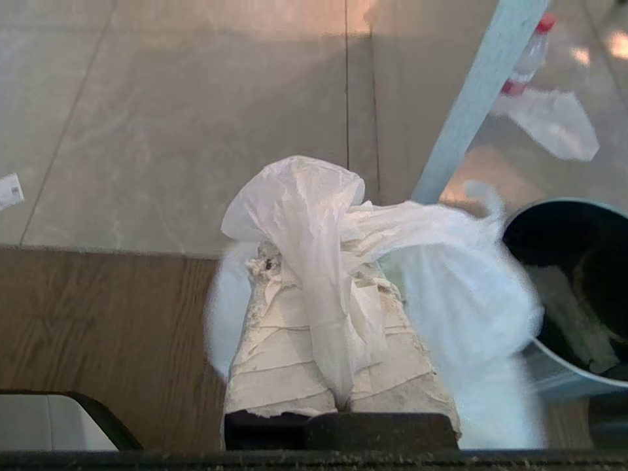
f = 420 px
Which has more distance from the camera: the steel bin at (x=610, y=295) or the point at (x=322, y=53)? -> The point at (x=322, y=53).
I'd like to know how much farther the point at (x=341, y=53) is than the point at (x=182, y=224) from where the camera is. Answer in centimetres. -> 25.0 cm.
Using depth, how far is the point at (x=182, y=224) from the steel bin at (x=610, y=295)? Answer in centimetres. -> 67.3 cm.
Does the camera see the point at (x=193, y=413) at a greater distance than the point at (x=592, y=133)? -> No.
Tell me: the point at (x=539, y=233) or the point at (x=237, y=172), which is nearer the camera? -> The point at (x=539, y=233).
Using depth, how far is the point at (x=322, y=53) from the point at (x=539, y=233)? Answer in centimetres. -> 71.7 cm.
